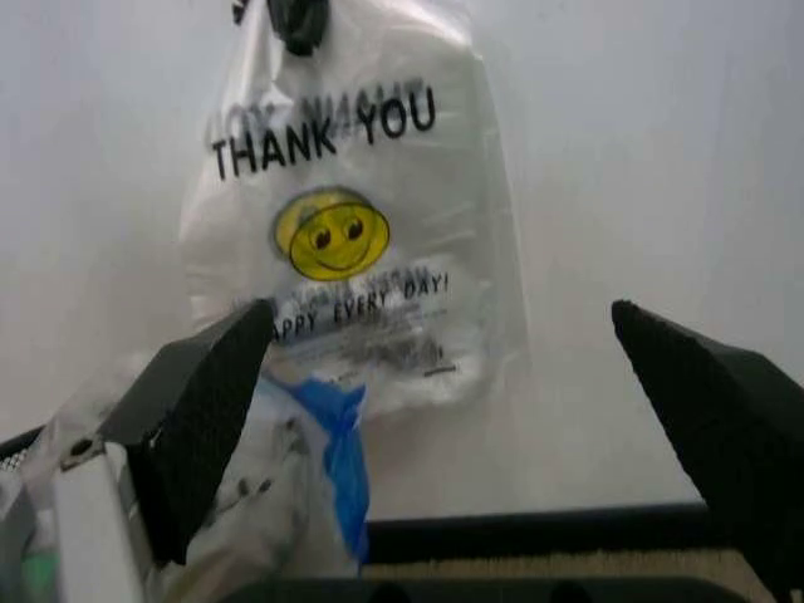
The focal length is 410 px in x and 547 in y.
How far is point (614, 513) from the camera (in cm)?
49.7
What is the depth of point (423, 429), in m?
0.50
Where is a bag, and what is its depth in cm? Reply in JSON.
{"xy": [347, 204], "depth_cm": 43.7}
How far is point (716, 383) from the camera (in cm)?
8.6
